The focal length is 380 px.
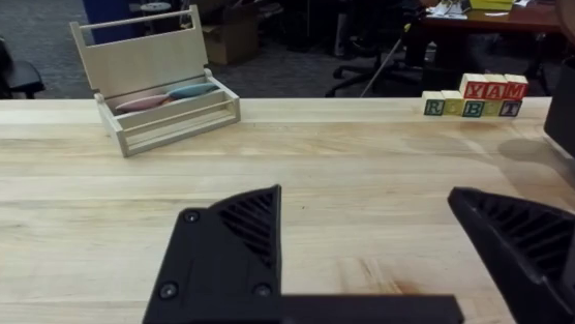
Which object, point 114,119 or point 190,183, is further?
point 114,119

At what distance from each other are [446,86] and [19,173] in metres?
1.716

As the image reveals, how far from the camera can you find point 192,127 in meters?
0.564

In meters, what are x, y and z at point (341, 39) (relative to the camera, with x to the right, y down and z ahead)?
(0.451, -1.013, 3.127)

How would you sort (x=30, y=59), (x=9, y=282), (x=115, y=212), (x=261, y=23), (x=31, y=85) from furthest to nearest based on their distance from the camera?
(x=261, y=23) → (x=30, y=59) → (x=31, y=85) → (x=115, y=212) → (x=9, y=282)

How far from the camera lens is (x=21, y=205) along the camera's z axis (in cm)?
43.7

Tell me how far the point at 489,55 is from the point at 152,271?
10.979ft

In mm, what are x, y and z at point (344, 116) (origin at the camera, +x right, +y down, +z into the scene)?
(94, -74, 614)

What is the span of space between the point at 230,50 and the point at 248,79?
35.2 centimetres

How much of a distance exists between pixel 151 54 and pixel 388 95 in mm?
2164

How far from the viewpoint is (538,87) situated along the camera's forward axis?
89.88 inches

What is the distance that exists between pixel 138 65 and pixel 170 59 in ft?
0.167

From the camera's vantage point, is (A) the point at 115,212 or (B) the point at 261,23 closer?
(A) the point at 115,212

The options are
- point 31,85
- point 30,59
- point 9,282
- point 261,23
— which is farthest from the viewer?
point 261,23

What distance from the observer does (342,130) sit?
0.577 metres

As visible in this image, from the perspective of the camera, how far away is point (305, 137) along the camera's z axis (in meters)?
0.563

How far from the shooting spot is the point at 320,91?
264.9cm

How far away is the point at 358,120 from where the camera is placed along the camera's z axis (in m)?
0.605

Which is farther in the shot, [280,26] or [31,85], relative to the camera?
[280,26]

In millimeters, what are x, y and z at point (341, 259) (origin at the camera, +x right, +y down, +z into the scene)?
(54, 97, 376)

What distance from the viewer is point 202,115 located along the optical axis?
1.915ft

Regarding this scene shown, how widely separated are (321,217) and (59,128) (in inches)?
17.25

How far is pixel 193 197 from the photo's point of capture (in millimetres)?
450
